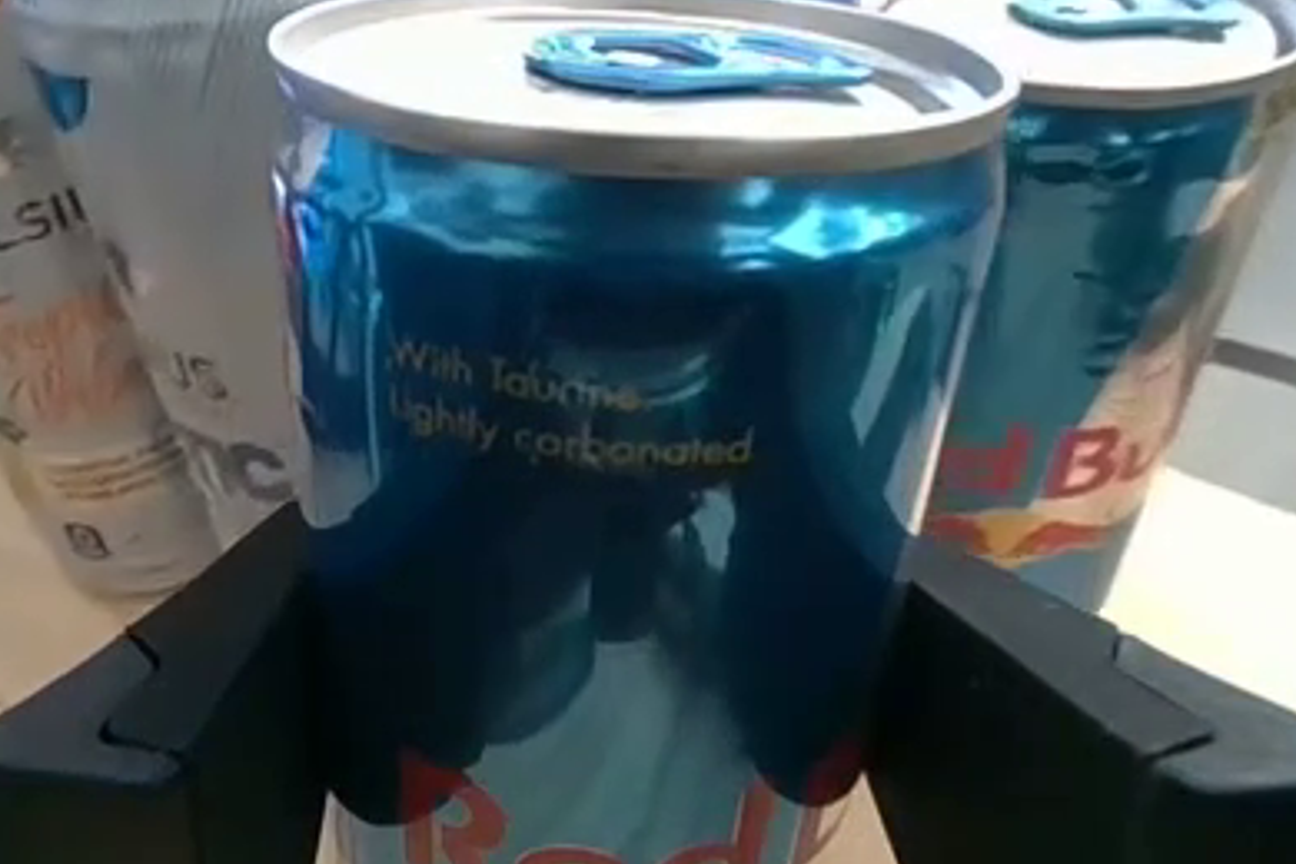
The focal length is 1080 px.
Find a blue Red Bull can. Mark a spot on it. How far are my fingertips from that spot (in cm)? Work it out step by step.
Where the fingertips would meet: pixel (616, 541), depth ≈ 10.9 cm
Blue Red Bull can: pixel (639, 427), depth ≈ 6.5 cm
Forward = object depth − fingertip depth = 6.5 − 10.9 = -4.4 cm
Right of the fingertips ≈ -0.3 cm
Down from the fingertips ≈ -1.4 cm
Distance = √(forward² + right² + down²) = √((-4.4)² + (-0.3)² + (-1.4)²) = 4.6 cm
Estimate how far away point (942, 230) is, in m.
0.07
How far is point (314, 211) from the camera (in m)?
0.07
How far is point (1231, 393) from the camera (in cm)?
156.0
